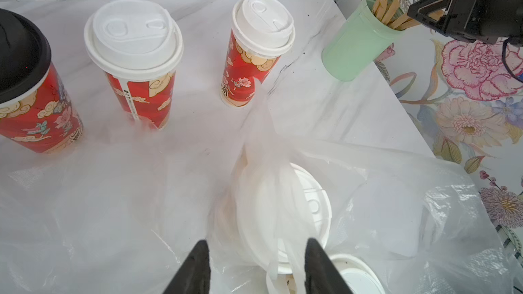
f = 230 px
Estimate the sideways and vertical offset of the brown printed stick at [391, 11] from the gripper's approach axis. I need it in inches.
Right by 9.1in and up by 2.9in
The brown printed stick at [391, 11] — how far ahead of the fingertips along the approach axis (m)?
0.373m
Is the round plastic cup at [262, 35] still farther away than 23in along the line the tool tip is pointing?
No
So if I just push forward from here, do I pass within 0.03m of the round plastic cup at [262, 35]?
No
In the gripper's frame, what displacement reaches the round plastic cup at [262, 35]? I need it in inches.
Right by 0.2in, up by 2.1in and forward by 9.0in
